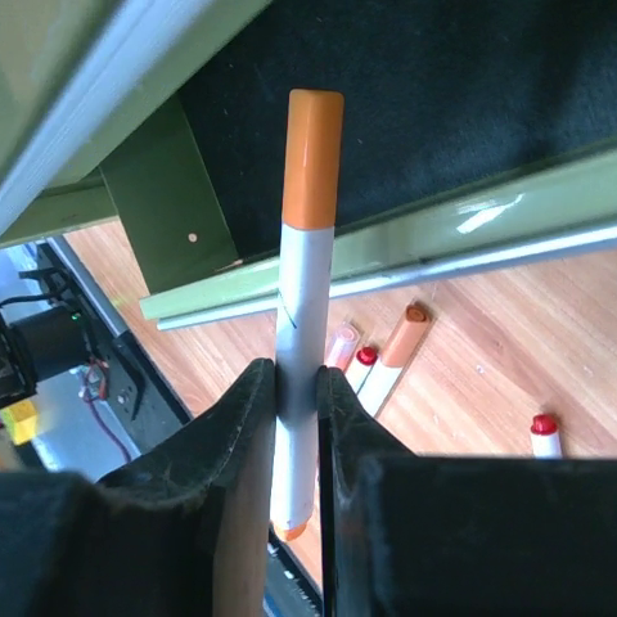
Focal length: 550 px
the white marker at (315, 108) est. width	1.2 centimeters.
